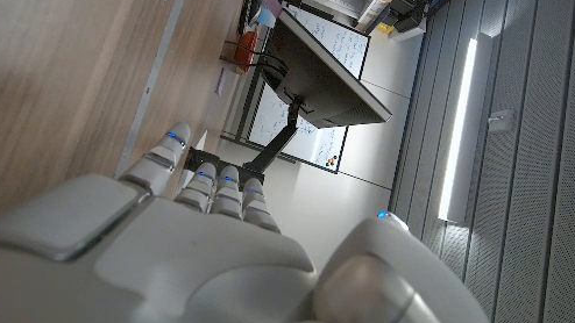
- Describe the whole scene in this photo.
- The view is tilted on its side and shows a pale robotic hand with small blue lights on its fingertips, reaching along a wooden surface. Beyond it, a dark monitor on an arm stands in front of a whiteboard covered in handwriting. A bright strip light is set in a grey panelled ceiling.
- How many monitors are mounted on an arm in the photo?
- One monitor
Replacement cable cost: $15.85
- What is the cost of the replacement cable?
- $15.85
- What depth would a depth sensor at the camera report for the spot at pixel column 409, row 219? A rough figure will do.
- 2.1 m.
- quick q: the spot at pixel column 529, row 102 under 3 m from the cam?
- Yep.
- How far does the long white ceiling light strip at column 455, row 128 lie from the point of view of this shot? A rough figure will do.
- 1.7 m.
